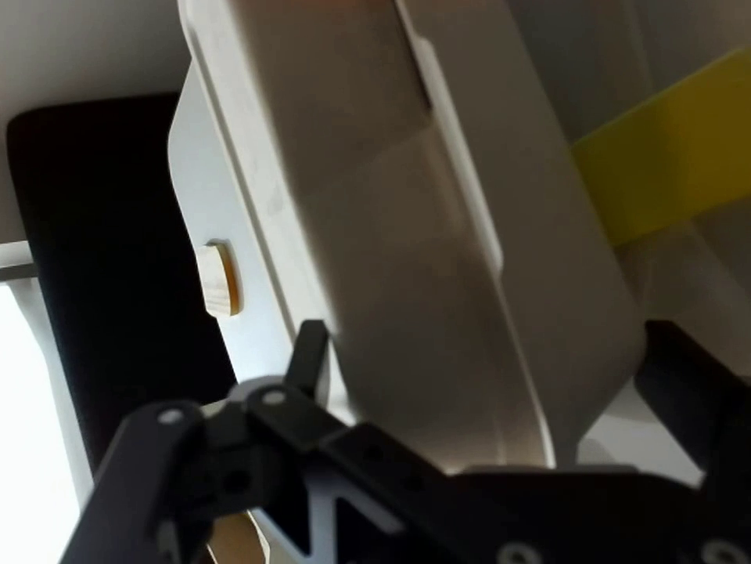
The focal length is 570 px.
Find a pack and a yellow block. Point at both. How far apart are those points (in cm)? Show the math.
Pack: pixel (400, 235), depth ~ 13.5 cm
Yellow block: pixel (713, 141), depth ~ 13.2 cm
Difference in the image plane ~ 7.5 cm
Depth difference = 13.5 - 13.2 = 0.3 cm
Total distance = sqrt(difference in the image plane**2 + depth difference**2) = sqrt(7.5**2 + 0.3**2) = 7.5 cm
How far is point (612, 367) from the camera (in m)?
0.14
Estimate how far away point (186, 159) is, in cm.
52.1
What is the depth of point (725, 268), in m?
0.16
